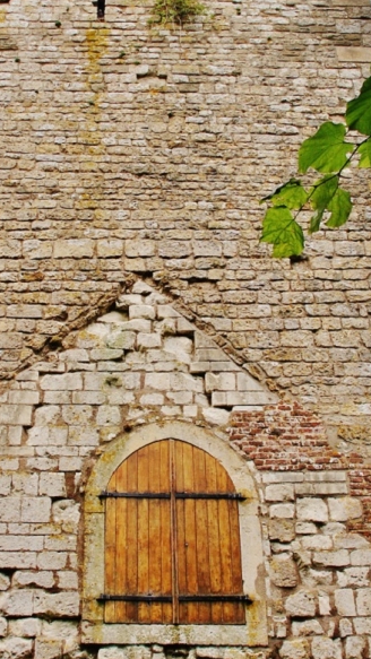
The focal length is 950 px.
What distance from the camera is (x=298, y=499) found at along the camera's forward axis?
20.0 feet

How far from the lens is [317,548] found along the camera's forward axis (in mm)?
5943

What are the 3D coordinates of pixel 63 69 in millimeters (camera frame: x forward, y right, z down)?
(7920, -1032, -2209)

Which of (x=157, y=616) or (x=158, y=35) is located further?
(x=158, y=35)

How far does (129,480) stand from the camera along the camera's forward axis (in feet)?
19.9

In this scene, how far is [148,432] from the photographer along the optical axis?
624 centimetres

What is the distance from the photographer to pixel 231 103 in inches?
307

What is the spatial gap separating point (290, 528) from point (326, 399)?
94 cm

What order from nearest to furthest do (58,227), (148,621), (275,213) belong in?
(275,213)
(148,621)
(58,227)

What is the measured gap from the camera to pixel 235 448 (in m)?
6.25

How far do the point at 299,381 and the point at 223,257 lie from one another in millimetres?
1123

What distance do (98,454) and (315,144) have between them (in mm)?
3649

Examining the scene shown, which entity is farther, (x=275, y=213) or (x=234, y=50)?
(x=234, y=50)

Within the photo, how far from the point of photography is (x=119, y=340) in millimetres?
6569

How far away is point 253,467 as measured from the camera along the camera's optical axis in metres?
6.19

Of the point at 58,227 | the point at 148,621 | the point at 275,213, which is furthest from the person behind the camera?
the point at 58,227

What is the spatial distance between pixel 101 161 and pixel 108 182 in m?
0.22

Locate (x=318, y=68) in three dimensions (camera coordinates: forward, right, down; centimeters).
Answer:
(807, 114, -224)

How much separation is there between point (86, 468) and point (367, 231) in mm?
2851

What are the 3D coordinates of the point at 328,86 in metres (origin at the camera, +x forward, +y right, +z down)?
(7.96, 1.21, -2.06)

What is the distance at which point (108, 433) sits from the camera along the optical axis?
20.4 ft

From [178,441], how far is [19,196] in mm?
2348
